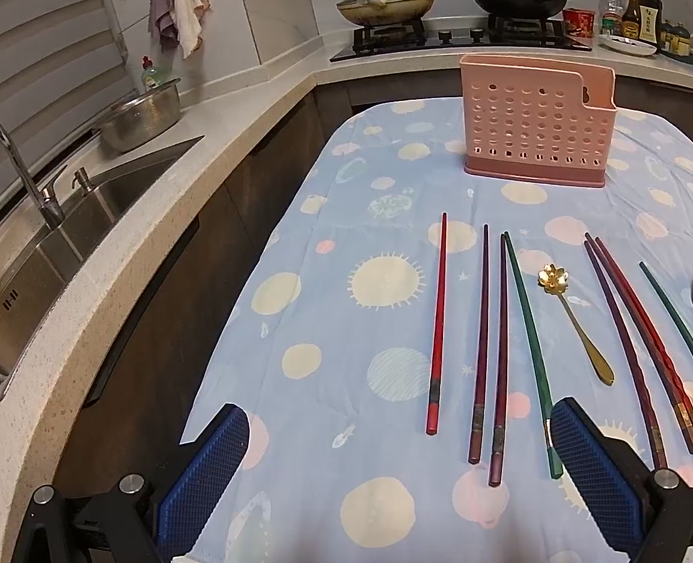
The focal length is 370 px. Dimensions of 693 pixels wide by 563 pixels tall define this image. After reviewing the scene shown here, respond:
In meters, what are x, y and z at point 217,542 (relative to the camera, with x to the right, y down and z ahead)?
(-0.095, 0.174, 0.195)

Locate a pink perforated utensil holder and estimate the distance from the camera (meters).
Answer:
(537,124), 0.352 meters

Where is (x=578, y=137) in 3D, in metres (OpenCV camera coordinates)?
(0.260, -0.170, 0.341)

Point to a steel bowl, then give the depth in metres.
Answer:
[140,115], 0.765 metres

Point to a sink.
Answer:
[35, 265]

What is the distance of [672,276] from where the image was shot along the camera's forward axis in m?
0.251

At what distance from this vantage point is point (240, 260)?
0.624 m

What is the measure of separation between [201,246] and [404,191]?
0.992ft

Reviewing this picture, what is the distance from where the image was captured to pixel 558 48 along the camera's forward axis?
74.7 cm

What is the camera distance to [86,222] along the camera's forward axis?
0.703 meters

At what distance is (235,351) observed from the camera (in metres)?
0.317

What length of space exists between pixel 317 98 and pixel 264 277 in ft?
2.466

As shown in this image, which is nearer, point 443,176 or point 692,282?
point 692,282

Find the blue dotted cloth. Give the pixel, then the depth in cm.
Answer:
(336, 337), 30.1 cm

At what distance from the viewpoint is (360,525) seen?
0.623 feet

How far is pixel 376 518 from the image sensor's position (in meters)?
0.191

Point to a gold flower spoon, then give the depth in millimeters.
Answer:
[573, 319], 254 millimeters

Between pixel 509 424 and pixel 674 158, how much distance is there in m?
0.533

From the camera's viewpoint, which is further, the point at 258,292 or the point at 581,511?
the point at 258,292

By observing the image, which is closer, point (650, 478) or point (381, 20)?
point (650, 478)

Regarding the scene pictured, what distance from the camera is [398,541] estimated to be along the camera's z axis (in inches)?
6.97

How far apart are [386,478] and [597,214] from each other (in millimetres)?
346
